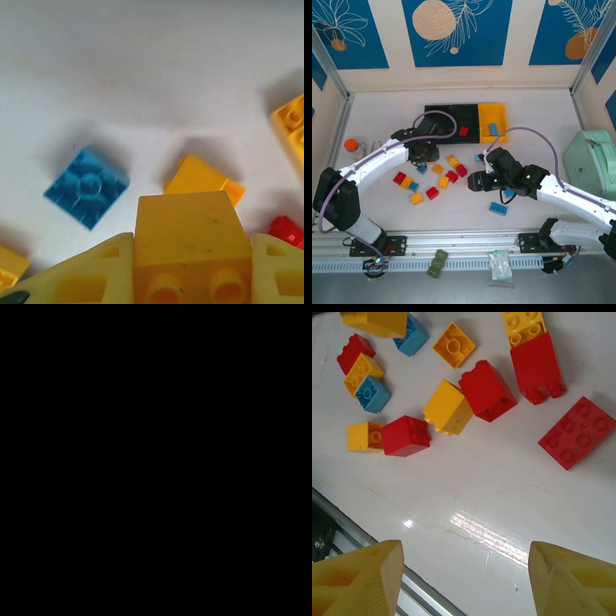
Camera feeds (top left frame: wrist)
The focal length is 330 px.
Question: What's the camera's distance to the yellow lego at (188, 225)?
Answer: 9.0 centimeters

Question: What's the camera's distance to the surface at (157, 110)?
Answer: 19.4 centimeters

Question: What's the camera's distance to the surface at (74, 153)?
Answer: 19.6 centimeters

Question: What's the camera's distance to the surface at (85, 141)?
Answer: 19.5 centimeters

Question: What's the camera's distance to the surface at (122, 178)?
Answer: 18.0 centimeters

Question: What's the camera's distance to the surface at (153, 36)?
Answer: 18.8 centimeters

